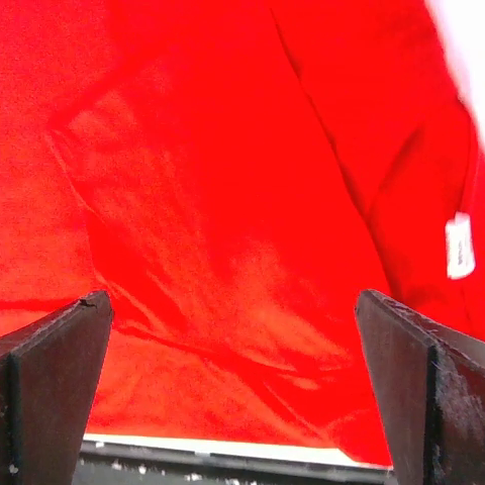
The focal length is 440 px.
Suppose the picture is rotated 180 degrees. Which side of the gripper would the small white tag seen at x=459, y=231 then be on, left or right?
(a) left (b) right

(a) left

If you ran np.fliplr on the photo, which side would the small white tag seen at x=459, y=231 appear on, right or left?
(a) right (b) left

(b) left

